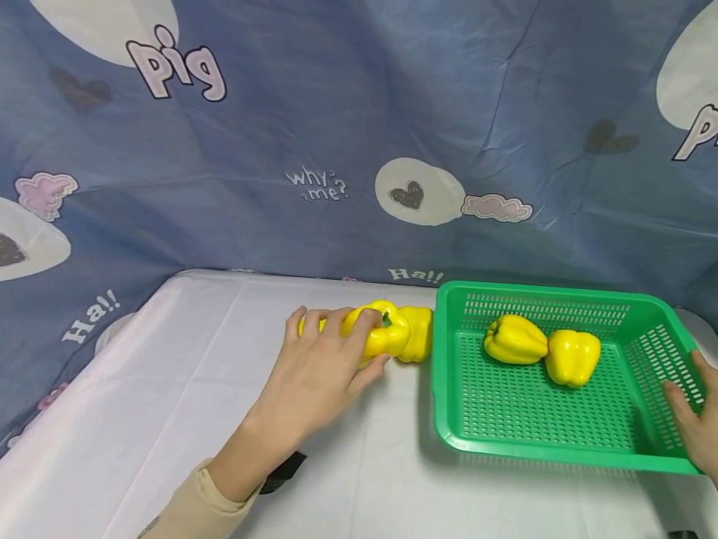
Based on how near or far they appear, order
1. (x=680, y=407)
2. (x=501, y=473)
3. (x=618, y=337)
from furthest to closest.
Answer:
(x=618, y=337), (x=501, y=473), (x=680, y=407)

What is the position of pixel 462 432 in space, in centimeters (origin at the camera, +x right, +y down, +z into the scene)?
(14.2, 24.6, 47.5)

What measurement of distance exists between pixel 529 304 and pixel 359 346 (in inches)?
14.39

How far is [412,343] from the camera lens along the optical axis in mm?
524

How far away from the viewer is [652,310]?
48.0 centimetres

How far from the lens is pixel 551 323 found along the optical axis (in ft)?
1.802

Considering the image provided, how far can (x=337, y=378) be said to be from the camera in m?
0.334

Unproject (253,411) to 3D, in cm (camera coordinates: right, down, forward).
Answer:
(-8.9, 13.6, 32.3)

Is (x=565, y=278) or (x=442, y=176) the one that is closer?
(x=442, y=176)

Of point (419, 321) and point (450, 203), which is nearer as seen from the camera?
point (450, 203)

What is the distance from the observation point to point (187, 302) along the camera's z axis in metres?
0.666

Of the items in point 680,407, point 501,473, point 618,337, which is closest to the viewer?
point 680,407

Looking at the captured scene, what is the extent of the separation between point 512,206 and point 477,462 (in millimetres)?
370

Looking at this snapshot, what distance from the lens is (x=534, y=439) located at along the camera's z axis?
458 millimetres

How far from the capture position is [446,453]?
460mm

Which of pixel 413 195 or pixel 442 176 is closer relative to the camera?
pixel 442 176

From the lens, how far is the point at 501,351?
0.519 m

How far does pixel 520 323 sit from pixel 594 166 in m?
0.257

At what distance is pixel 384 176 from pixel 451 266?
0.754ft

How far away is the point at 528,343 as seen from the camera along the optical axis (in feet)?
1.653

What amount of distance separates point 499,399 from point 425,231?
297mm

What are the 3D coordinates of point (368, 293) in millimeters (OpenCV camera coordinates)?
(21, 52, 691)

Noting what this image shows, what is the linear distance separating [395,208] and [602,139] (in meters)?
0.268
